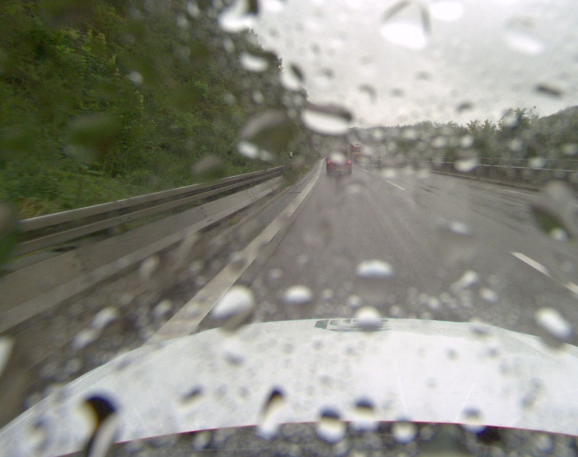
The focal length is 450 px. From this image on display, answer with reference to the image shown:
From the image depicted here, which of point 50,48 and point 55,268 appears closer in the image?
point 55,268

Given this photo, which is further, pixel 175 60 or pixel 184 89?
pixel 175 60

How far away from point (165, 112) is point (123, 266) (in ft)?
43.3

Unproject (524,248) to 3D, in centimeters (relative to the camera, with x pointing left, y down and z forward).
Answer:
(-375, 32, 684)

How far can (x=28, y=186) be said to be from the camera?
288 inches

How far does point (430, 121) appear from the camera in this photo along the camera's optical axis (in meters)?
60.8

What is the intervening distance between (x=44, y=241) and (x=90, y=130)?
7.64m

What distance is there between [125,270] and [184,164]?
9.74 m

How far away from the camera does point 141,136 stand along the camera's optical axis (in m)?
12.0

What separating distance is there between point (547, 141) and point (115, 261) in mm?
35207

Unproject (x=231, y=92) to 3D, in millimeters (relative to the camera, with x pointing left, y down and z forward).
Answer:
(3697, -8805, 28826)

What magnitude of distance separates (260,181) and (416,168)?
93.4 ft

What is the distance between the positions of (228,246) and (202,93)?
17.5 meters

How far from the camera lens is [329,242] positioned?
777 cm

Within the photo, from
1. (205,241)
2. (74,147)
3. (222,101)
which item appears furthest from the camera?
(222,101)

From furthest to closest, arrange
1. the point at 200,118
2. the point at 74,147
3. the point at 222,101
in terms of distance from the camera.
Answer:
the point at 222,101, the point at 200,118, the point at 74,147

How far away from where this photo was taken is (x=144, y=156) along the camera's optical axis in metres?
13.5

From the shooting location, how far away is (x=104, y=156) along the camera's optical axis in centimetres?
1110

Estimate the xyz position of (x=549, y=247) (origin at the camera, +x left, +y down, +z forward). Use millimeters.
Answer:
(-4192, 307, 6868)

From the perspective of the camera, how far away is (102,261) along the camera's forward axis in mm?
5558

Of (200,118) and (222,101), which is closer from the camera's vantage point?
(200,118)

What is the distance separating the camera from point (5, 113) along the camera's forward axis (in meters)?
9.26

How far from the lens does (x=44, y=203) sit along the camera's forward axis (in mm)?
7121
